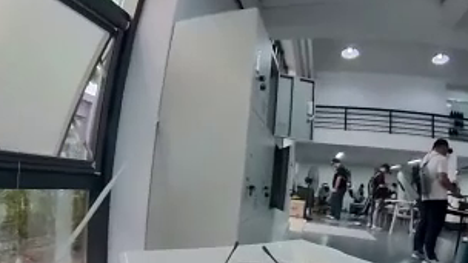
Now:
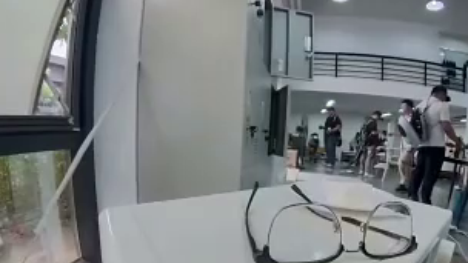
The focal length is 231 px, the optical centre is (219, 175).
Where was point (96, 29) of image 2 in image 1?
[122, 88]
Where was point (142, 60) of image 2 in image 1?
[160, 120]
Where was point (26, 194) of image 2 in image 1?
[39, 221]
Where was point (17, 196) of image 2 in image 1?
[30, 221]
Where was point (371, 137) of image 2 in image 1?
[379, 190]
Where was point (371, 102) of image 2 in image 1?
[380, 154]
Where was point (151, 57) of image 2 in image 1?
[168, 119]
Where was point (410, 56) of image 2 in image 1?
[417, 109]
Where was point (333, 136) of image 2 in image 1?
[340, 188]
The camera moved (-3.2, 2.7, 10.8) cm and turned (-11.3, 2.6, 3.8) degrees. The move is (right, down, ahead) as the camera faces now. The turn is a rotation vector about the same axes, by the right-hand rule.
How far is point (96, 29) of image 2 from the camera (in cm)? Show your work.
In image 1: (122, 88)
Lens distortion: too large to triangulate
Depth by eye ≈ 84.6 cm
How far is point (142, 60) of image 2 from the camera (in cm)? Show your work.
In image 1: (160, 120)
Lens distortion: too large to triangulate
Depth by eye ≈ 80.1 cm
